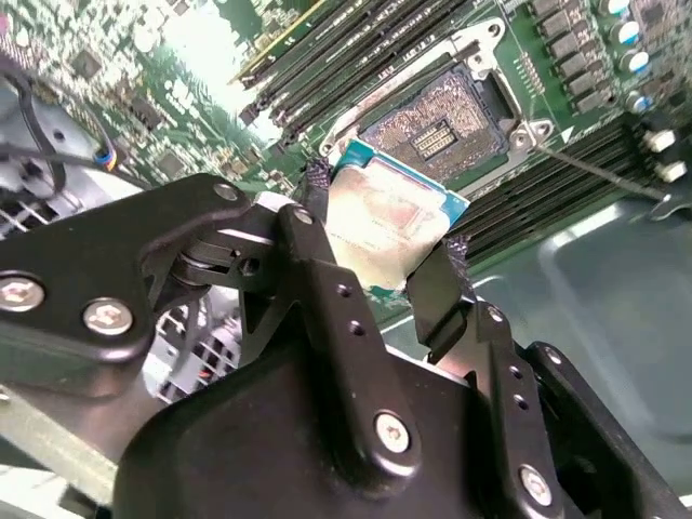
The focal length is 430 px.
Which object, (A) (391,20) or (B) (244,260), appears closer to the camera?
(B) (244,260)

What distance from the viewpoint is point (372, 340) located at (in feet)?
0.255

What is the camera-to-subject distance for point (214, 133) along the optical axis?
0.726ft

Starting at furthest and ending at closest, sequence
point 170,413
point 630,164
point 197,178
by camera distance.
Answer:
1. point 630,164
2. point 197,178
3. point 170,413

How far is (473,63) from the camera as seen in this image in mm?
192

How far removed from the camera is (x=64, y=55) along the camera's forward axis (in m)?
0.201

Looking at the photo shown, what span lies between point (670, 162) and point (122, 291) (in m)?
0.244

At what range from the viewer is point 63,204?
0.861 ft

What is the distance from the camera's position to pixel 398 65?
198 millimetres

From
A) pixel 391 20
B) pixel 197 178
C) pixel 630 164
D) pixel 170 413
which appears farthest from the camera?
pixel 630 164

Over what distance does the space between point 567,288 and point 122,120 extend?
0.807 feet

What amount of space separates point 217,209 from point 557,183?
0.648ft

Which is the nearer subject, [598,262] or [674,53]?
[674,53]

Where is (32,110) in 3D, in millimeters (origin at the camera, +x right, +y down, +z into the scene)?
(-158, -74, 215)

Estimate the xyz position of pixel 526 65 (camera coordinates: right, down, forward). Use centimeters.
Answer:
(8.4, -8.9, 19.7)

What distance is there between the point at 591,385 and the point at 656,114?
12.6 cm

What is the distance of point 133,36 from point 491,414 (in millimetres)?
214

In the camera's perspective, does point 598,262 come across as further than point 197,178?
Yes

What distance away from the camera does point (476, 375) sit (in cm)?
9.6

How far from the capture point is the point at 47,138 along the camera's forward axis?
8.66 inches

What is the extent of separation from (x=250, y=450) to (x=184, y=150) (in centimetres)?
20.2

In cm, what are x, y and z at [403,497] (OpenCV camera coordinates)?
(0.9, 3.4, 6.1)

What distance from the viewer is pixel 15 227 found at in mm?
231
